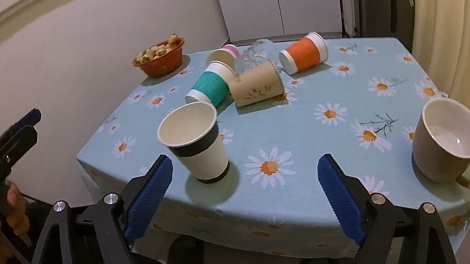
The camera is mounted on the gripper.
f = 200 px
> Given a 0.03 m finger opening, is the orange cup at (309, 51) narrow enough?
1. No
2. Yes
1. No
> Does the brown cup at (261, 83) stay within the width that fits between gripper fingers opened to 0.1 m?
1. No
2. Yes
2. Yes
